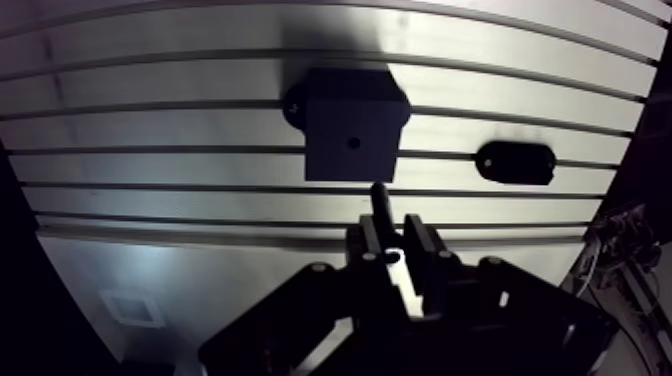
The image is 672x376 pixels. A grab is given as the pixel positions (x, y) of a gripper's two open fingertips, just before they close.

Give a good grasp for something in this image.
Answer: [[511, 187], [519, 130]]

